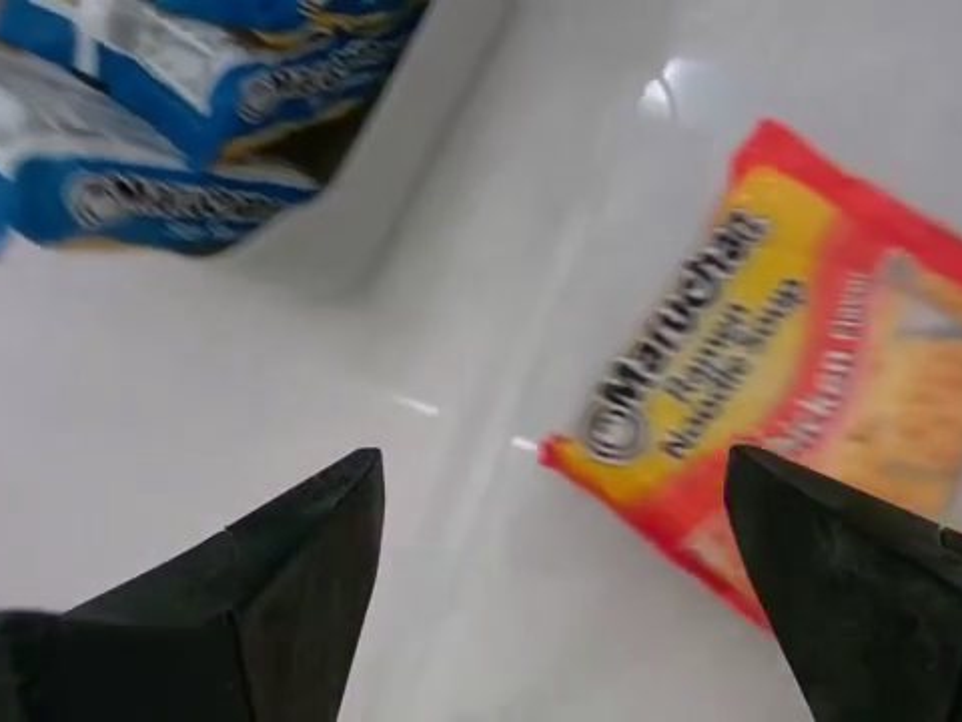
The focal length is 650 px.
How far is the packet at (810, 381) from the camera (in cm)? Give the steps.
Actual span ≈ 10.1 cm
Edge pixels: (670, 288), (959, 480)
Span in pixels = √((959 - 670)² + (480 - 288)²) = 347 px
Depth = focal length × actual span / span in pixels = 650 × 10.1 / 347 = 18.9 cm
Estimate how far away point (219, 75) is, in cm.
19.6
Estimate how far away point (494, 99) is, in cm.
27.5
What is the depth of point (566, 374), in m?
0.250
